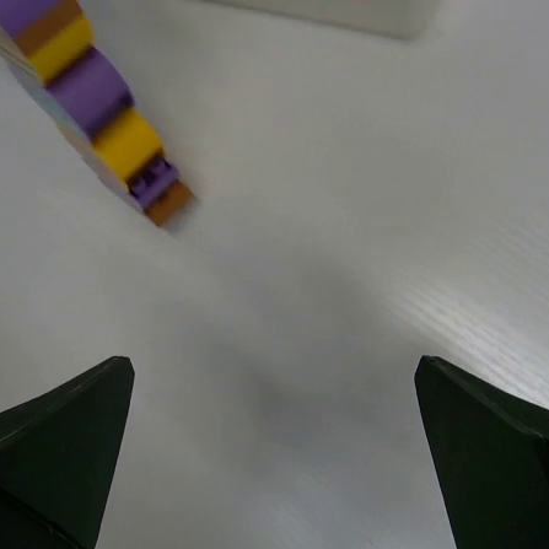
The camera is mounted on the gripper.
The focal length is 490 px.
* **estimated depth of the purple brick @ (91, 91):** 22.7 centimetres
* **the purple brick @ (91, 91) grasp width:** 3.1 centimetres
